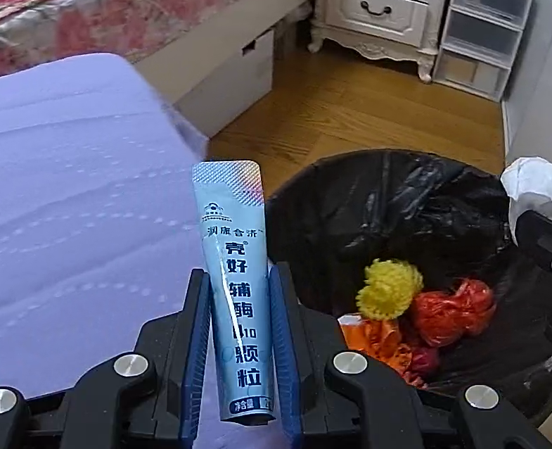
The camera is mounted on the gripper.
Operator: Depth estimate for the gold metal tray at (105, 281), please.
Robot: Gold metal tray not visible.
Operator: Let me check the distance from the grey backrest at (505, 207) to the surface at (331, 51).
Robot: Not in frame.
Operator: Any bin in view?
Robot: Yes.
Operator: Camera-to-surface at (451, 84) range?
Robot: 168 centimetres.
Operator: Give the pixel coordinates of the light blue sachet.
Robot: (239, 287)
